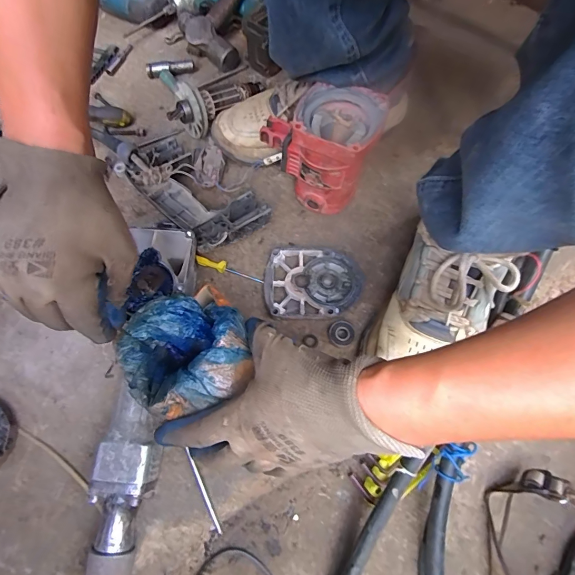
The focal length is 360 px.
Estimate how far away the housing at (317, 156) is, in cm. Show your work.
Edges: (367, 88), (307, 209)
Physical span ≈ 17.1 cm
Apparent span = √((367 − 307)² + (209 − 88)²) = 135 px
Distance = focal length × physical span / apparent span = 360 × 17.1 / 135 = 45.6 cm
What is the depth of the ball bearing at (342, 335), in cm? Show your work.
Edges: (327, 333), (355, 333)
Physical span ≈ 3.3 cm
Apparent span = 355 − 327 = 28 px
Distance = focal length × physical span / apparent span = 360 × 3.3 / 28 = 42.4 cm
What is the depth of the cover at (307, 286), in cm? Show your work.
Edges: (263, 281), (364, 281)
Physical span ≈ 12.7 cm
Apparent span = 364 − 263 = 101 px
Distance = focal length × physical span / apparent span = 360 × 12.7 / 101 = 45.3 cm
